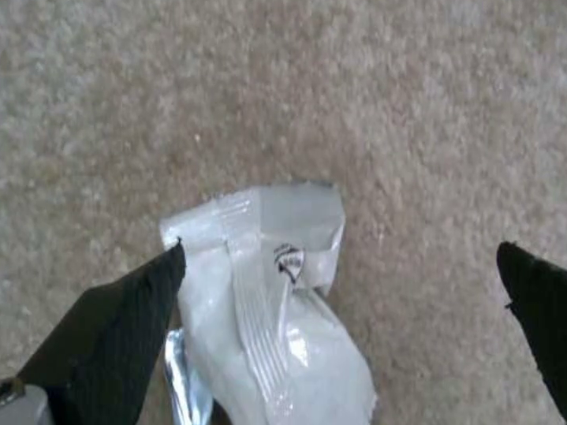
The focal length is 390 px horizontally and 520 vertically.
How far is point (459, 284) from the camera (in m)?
0.16
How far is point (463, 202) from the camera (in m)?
0.17
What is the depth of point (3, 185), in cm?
14.2
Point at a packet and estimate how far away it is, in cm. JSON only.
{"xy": [278, 360], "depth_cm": 12.3}
